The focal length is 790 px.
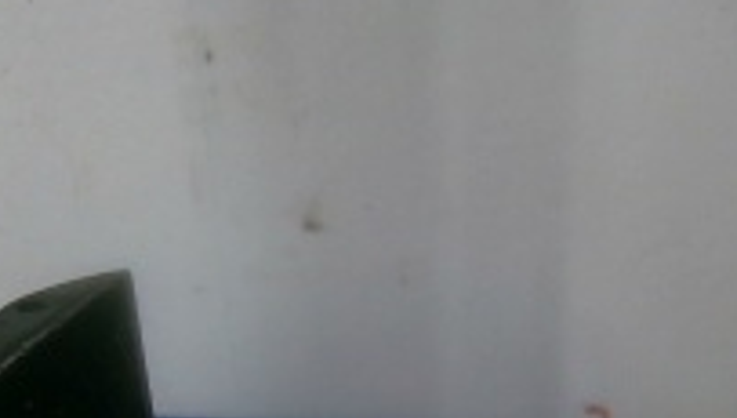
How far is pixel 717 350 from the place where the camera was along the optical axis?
0.28 metres

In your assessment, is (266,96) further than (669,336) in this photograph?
Yes

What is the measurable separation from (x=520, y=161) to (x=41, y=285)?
0.705 feet

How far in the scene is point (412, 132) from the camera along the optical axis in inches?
11.96

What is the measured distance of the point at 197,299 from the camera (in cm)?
33.8

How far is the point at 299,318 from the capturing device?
327 millimetres

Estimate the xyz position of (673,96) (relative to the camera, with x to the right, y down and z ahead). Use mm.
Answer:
(109, -40, 276)

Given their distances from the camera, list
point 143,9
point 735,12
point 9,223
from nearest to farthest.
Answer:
point 735,12 < point 143,9 < point 9,223

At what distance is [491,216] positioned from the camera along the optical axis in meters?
0.30

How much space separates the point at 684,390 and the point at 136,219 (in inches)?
9.15

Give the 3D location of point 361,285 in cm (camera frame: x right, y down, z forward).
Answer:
(-0.2, 3.1, 31.8)

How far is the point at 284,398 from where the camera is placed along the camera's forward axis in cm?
33.4

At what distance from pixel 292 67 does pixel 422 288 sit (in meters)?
0.10

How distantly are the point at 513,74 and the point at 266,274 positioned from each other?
0.13 meters

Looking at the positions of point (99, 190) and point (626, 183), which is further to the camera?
point (99, 190)

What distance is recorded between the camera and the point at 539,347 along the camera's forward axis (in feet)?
0.99

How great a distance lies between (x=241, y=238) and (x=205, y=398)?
0.242 ft

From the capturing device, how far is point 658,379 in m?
0.29

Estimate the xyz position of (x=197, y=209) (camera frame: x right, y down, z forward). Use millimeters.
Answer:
(-68, 1, 332)

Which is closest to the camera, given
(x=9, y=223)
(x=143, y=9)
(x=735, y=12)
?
(x=735, y=12)

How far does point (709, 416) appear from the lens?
0.29 meters

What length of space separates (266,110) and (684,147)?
159mm

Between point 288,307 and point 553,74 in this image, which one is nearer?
point 553,74
